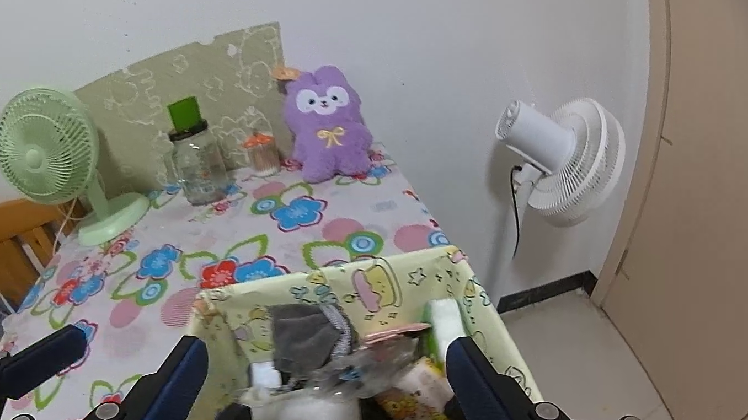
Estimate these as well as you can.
I'd like to know which is nearer the camera: the purple plush rabbit or the pale yellow-green storage box. Answer in a sentence. The nearer to the camera, of the purple plush rabbit and the pale yellow-green storage box, is the pale yellow-green storage box.
Tell me if the purple plush rabbit is wider than 6.2 in. (Y/N) N
